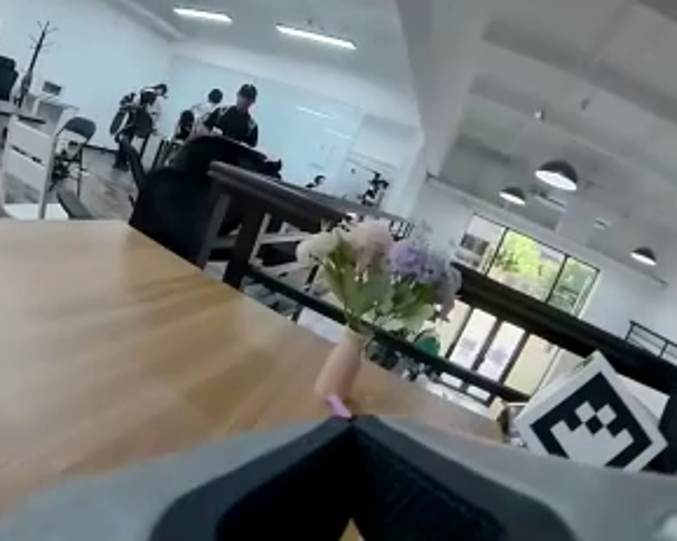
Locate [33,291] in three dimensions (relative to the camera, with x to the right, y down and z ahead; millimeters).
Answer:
(-490, 40, 472)

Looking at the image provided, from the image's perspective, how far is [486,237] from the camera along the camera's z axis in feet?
19.032

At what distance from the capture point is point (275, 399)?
0.516m

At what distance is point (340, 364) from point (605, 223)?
705.5 centimetres

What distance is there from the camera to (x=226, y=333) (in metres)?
0.638

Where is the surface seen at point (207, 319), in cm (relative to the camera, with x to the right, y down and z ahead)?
(-25.0, 9.5, 65.4)

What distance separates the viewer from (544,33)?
3.290 metres

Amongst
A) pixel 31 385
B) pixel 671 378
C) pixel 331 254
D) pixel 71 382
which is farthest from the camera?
pixel 671 378

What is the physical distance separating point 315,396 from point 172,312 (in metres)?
0.302

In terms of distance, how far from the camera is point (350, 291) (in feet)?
1.784

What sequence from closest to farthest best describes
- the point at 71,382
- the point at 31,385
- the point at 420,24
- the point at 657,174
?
1. the point at 31,385
2. the point at 71,382
3. the point at 420,24
4. the point at 657,174

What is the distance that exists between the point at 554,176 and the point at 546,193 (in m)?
2.347

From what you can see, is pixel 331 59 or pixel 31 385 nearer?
pixel 31 385

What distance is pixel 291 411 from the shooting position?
50.2 centimetres

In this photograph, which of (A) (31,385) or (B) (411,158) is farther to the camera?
(B) (411,158)

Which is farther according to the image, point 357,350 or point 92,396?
point 357,350

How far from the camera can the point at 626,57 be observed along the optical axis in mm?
2879

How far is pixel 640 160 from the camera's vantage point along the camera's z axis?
450.2 centimetres

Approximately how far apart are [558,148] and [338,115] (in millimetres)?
3919

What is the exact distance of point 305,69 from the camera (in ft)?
16.735

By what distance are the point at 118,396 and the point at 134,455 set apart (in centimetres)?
9.1

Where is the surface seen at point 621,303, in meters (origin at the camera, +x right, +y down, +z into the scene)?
(5.315, 0.687, 5.564)

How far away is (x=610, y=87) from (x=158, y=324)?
541.1 cm
